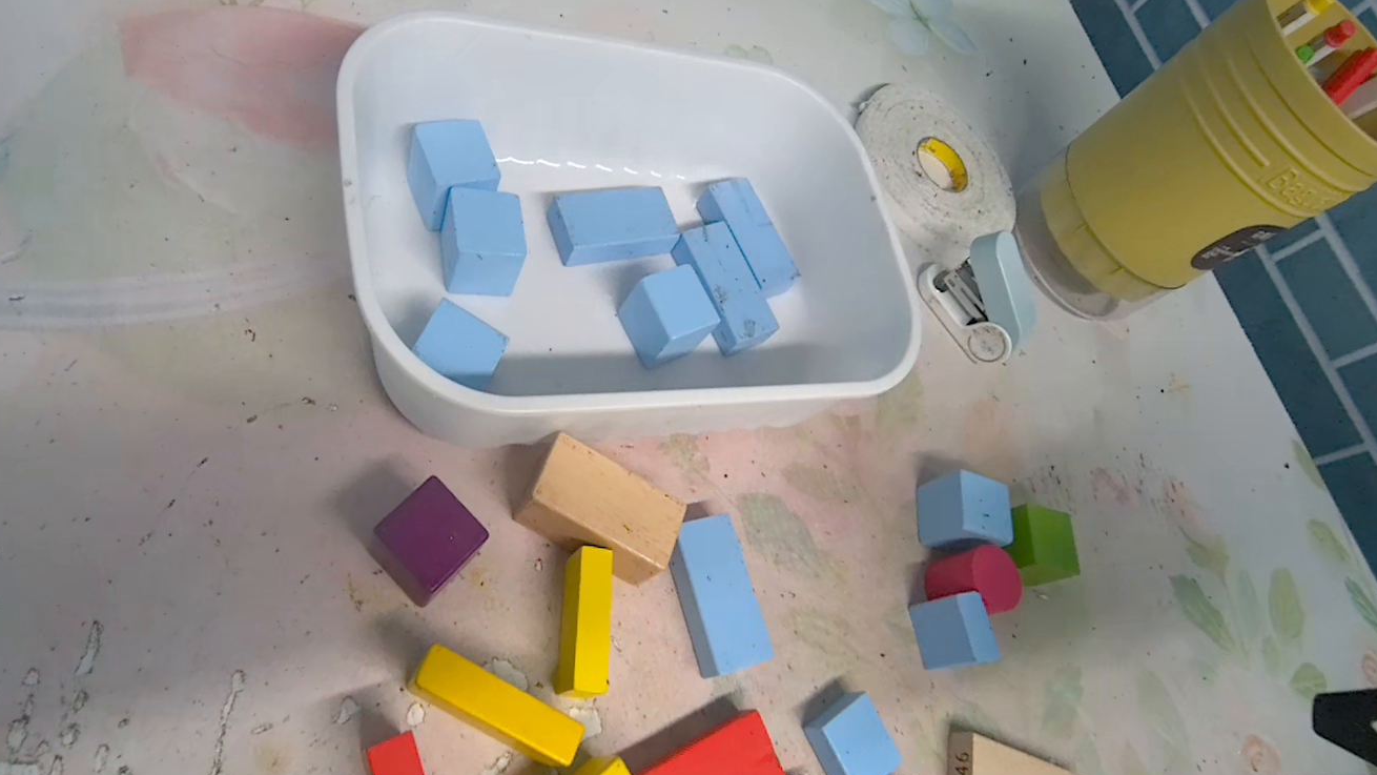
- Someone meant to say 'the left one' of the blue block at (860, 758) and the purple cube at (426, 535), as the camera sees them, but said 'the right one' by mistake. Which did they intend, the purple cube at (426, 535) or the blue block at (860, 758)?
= the purple cube
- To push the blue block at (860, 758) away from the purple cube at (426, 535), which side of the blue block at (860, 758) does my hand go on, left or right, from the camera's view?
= left
